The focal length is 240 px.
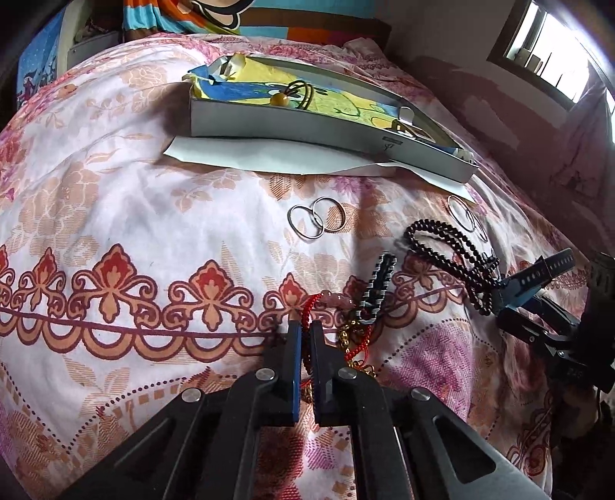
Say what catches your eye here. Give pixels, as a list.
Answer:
- gold chain (348, 330)
- red string bracelet (309, 307)
- black-and-white braided band (379, 284)

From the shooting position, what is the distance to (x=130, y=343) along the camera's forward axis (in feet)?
0.251

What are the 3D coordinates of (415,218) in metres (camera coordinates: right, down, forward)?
(0.097, -0.044, 0.188)

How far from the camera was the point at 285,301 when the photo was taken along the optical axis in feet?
0.434

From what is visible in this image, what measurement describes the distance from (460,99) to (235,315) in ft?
4.529

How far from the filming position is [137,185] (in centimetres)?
11.1

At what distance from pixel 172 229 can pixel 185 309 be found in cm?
4.1

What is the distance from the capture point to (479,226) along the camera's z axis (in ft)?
0.711

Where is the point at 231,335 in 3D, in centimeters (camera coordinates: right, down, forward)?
(-3.5, 3.3, 10.8)

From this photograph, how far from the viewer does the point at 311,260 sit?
0.158 m

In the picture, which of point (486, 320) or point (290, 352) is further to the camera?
point (486, 320)

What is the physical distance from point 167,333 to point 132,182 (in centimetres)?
9.5

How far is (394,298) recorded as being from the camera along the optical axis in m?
0.145

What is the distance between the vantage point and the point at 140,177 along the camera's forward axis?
11.7 centimetres

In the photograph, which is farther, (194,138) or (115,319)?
(194,138)

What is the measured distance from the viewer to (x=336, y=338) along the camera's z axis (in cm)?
13.4

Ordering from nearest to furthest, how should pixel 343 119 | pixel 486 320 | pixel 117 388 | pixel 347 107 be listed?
pixel 117 388, pixel 486 320, pixel 343 119, pixel 347 107

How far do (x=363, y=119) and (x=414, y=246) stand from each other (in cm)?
22.2
